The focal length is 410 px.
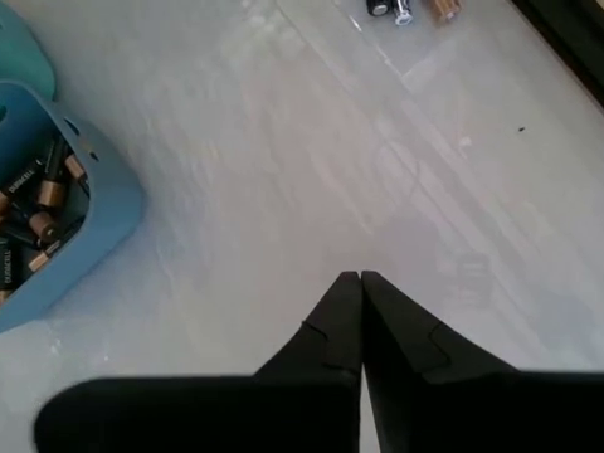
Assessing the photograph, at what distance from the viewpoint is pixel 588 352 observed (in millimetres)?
211

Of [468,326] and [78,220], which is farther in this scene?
[78,220]

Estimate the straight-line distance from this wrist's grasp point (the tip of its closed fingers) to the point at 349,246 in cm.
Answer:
13.5

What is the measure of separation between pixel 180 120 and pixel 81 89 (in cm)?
8.1

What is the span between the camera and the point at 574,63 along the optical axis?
0.215m

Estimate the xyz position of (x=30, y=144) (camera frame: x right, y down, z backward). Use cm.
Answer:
(-17.7, -5.4, -27.3)

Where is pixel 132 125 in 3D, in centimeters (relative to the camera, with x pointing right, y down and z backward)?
(-11.4, -6.8, -28.0)

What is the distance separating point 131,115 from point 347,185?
0.509ft

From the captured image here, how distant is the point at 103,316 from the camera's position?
27.9cm

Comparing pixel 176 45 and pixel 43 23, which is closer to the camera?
pixel 176 45

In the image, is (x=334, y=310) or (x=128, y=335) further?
(x=128, y=335)

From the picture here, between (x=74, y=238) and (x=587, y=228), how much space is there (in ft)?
0.884

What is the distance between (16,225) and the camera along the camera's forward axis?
0.277 m

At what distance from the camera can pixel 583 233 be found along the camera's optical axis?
0.700ft

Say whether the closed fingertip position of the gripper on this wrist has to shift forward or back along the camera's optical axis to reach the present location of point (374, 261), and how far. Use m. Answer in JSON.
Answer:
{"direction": "forward", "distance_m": 0.130}

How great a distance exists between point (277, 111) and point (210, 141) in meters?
0.047

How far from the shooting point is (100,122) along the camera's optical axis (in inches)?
11.26

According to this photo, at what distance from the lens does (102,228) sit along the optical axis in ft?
0.751

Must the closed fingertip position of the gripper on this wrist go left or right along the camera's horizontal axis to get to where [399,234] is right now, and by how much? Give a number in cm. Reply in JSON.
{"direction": "right", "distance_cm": 4.2}

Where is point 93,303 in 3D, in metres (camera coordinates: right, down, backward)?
(-0.140, 0.052, -0.281)

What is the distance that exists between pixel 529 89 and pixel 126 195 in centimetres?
24.0

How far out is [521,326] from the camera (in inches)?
8.62

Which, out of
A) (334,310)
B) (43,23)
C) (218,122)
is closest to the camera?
(334,310)

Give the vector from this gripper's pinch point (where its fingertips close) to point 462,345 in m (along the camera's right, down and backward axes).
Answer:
(0.011, 0.001, 0.043)

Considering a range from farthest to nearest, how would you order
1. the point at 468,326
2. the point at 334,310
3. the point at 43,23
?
the point at 43,23, the point at 468,326, the point at 334,310

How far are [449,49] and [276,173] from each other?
12.5cm

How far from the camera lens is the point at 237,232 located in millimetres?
260
